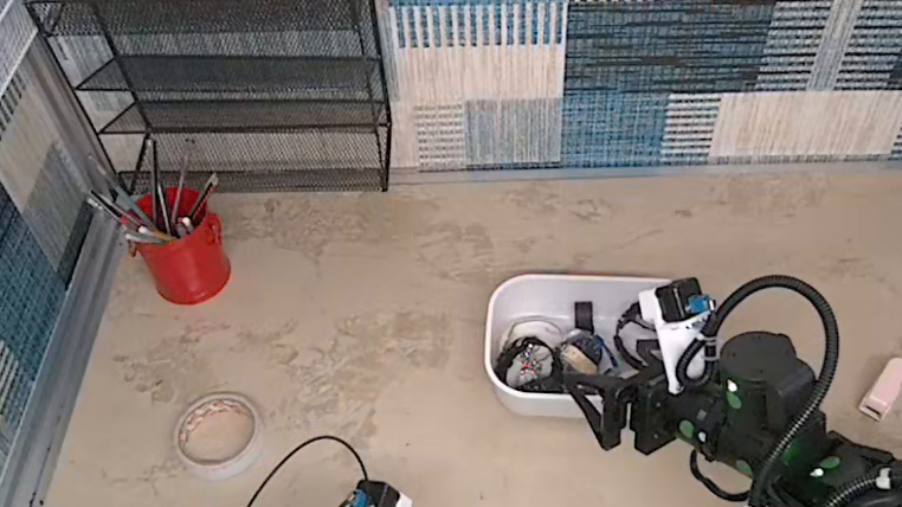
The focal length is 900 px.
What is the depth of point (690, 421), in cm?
75.2
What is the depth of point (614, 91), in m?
1.174
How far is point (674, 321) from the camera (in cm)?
75.4
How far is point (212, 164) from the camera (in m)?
1.253
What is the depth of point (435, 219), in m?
1.192
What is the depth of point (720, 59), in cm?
114.3
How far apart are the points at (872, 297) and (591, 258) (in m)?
0.348
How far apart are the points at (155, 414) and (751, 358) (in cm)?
66.2
